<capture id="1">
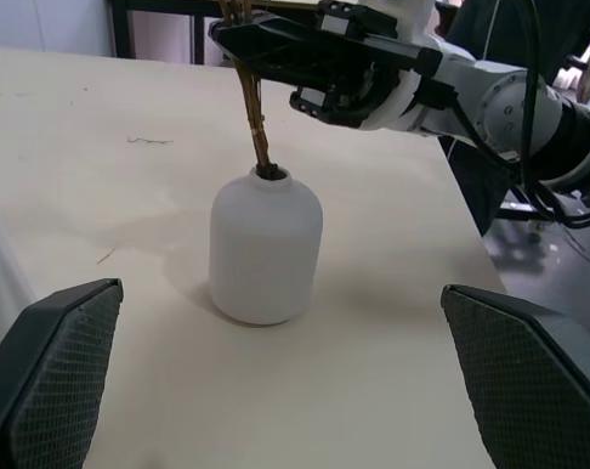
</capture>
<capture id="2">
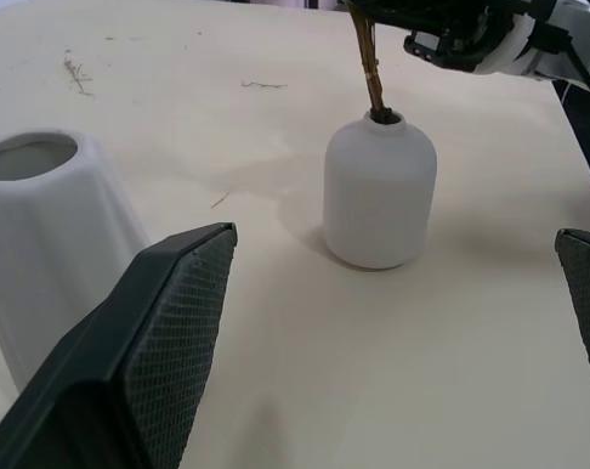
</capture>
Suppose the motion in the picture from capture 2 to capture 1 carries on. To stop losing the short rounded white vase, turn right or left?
Left
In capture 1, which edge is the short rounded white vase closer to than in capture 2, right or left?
Left
